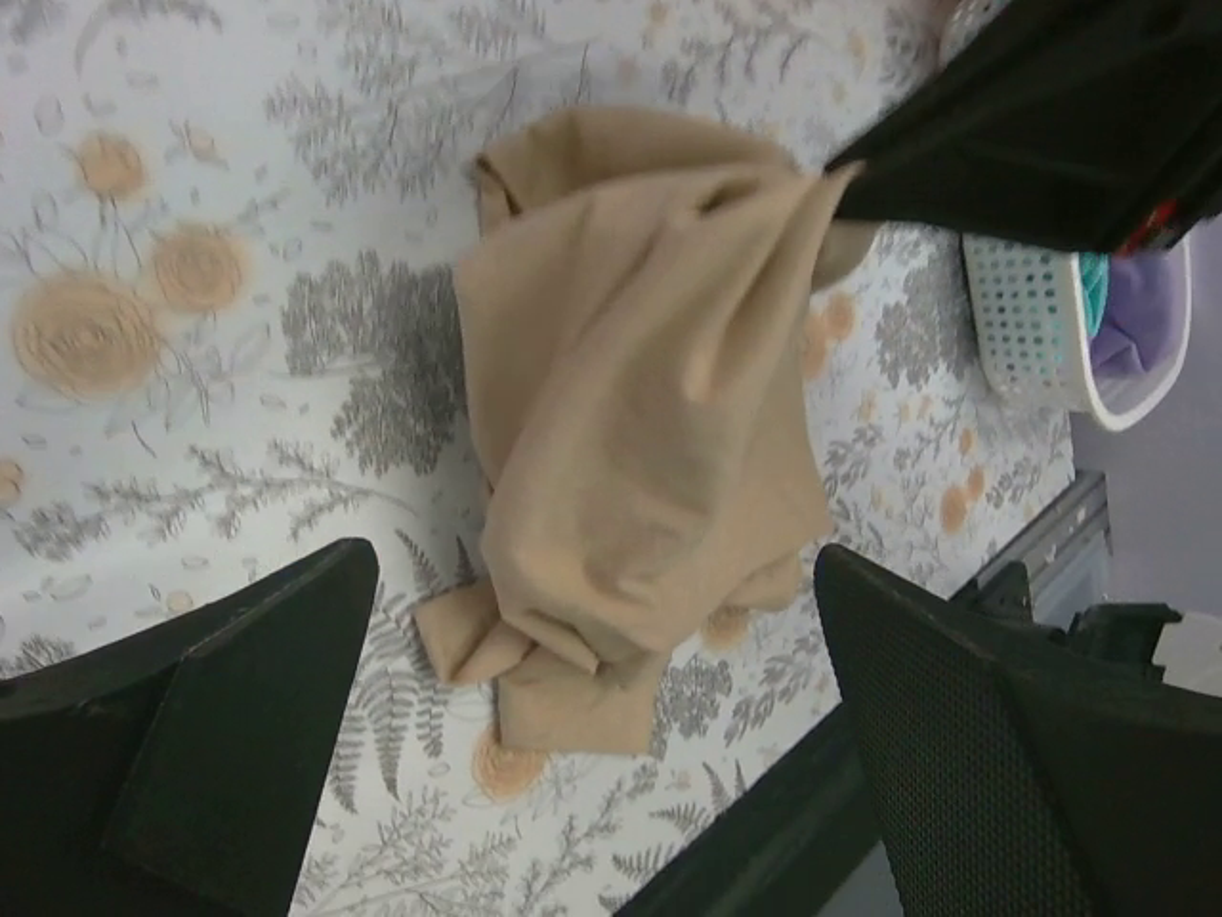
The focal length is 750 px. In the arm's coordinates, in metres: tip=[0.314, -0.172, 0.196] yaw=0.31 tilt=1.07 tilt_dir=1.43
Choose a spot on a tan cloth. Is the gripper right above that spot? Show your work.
Tan cloth: pixel (646, 262)
Where the gripper would land: (313, 522)
Error right in the picture ≈ 0.055 m
Error up in the picture ≈ 0.079 m
Picture right, in the arm's axes = (cos(yaw), sin(yaw)) = (cos(0.31), sin(0.31)) = (0.952, 0.305)
Picture up, in the arm's axes = (-sin(yaw), cos(yaw)) = (-0.305, 0.952)
Move = error right · picture right + error up · picture up = 0.055 · (0.952, 0.305) + 0.079 · (-0.305, 0.952) = (0.028, 0.092) m
New position = tip + move = (0.314, -0.172) + (0.028, 0.092) = (0.342, -0.080) m
Length of the move = √(0.028² + 0.092²) = 0.096 m
Lined up (within 0.02 m)? 0.096 ≥ 0.02, so no
